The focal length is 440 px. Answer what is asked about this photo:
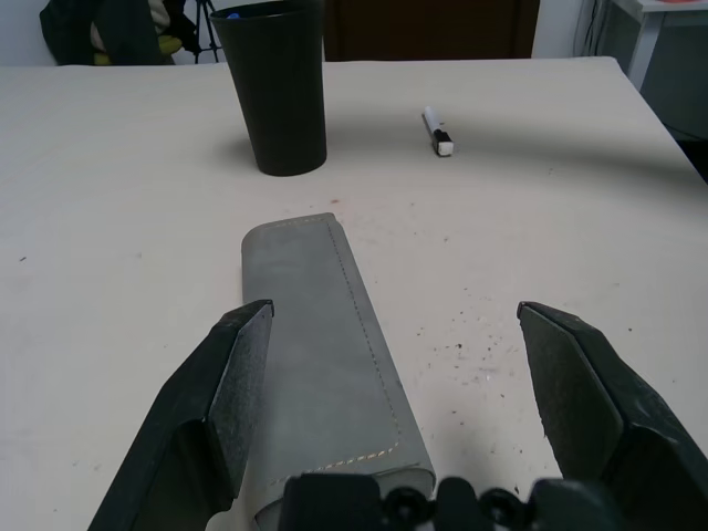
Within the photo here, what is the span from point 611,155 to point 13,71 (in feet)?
3.21

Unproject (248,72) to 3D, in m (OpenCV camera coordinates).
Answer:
(-0.074, -0.136, 0.295)

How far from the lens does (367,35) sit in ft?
5.96

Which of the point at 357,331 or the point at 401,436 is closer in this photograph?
the point at 401,436

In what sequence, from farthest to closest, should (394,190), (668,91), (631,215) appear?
(668,91)
(394,190)
(631,215)

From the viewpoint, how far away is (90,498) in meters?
0.15

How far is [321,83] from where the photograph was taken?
1.078ft

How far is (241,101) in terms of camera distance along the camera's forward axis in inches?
12.67

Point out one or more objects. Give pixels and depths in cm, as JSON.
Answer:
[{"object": "case", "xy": [321, 354], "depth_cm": 16.3}]

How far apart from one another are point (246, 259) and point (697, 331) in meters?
0.21

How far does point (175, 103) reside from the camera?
0.54m

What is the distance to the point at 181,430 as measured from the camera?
7.4 cm

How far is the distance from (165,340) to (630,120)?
42.0 centimetres

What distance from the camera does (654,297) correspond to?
211 mm

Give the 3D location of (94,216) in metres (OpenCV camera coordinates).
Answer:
(-0.194, -0.041, 0.319)

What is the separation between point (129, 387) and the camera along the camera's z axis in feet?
0.63

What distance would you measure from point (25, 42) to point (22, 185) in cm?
142.4

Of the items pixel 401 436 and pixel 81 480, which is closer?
pixel 401 436
